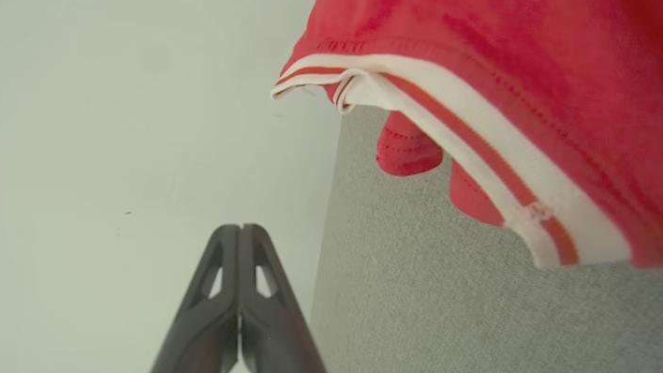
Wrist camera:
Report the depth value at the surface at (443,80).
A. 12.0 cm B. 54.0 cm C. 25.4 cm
A.
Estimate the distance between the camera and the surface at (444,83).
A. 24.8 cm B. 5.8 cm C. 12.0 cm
C.
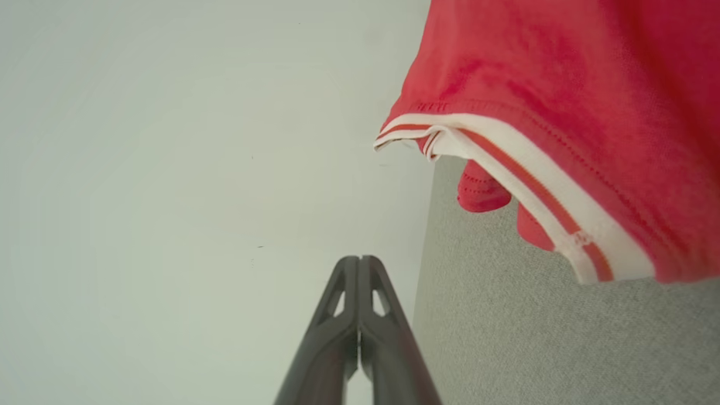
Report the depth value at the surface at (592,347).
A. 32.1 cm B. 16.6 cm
B.
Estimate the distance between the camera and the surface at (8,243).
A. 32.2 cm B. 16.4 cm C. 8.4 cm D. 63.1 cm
D.
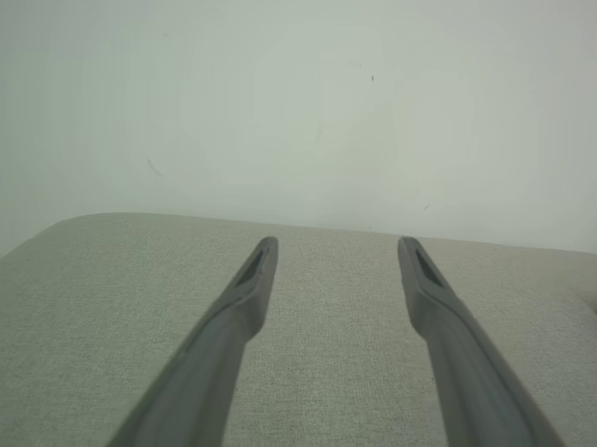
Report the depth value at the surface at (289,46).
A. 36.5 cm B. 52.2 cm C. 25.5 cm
B.
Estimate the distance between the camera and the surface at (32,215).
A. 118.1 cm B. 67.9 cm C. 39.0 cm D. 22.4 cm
B.
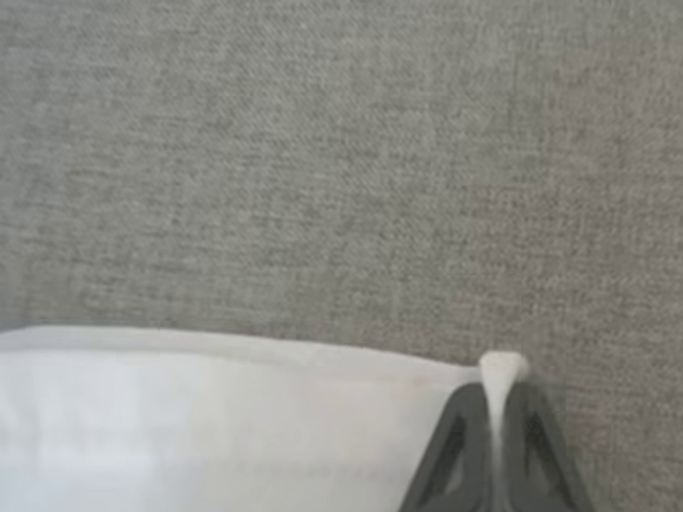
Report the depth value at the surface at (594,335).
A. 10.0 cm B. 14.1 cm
A.
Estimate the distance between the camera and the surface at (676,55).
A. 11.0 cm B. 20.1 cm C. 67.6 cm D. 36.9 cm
A.
